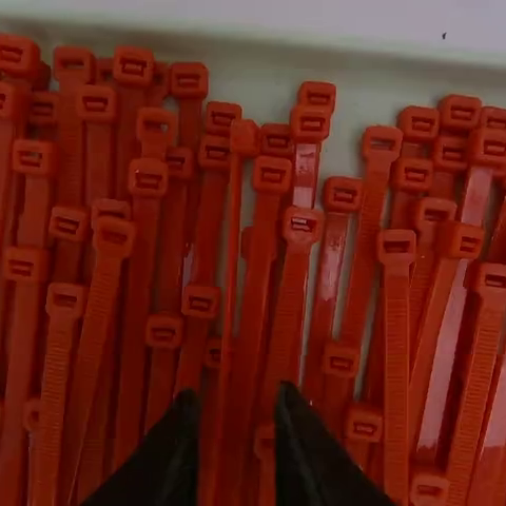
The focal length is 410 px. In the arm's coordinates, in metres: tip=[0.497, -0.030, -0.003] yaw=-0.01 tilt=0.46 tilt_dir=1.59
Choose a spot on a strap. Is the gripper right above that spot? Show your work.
Strap: pixel (495, 284)
Spot straight below the gripper: (239, 390)
Gap right in the picture ~ 0.065 m
Gap up in the picture ~ 0.028 m
Picture right, in the arm's axes = (cos(yaw), sin(yaw)) = (cos(-0.01), sin(-0.01)) = (1.000, -0.010)
Picture up, in the arm's axes = (-sin(yaw), cos(yaw)) = (0.010, 1.000)
Move = gap right * picture right + gap up * picture up = 0.065 * (1.000, -0.010) + 0.028 * (0.010, 1.000) = (0.065, 0.027) m
Goal = tip + move = (0.497, -0.030) + (0.065, 0.027) = (0.562, -0.003) m
Length of the move = sqrt(0.065**2 + 0.027**2) = 0.070 m
Lined up (within 0.02 m)? 0.070 >= 0.02, so no
